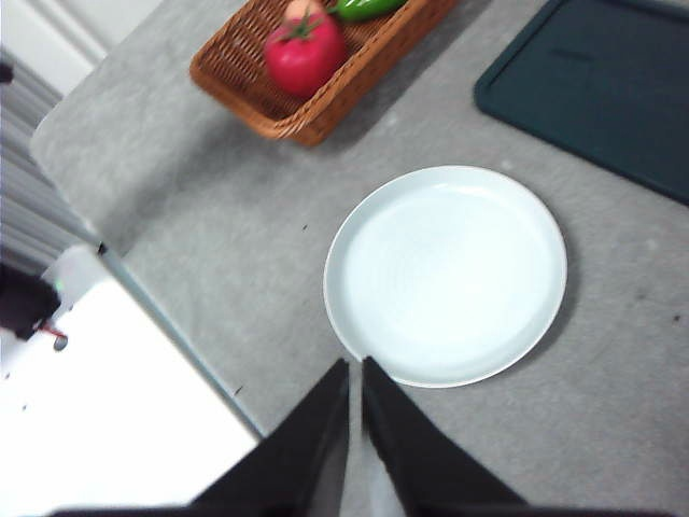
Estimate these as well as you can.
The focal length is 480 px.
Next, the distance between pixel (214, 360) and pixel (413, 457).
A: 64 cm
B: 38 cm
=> B: 38 cm
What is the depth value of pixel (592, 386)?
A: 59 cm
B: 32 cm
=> B: 32 cm
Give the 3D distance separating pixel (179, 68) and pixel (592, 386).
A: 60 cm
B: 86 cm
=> A: 60 cm
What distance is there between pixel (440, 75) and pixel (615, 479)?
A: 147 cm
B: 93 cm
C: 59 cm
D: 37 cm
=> D: 37 cm
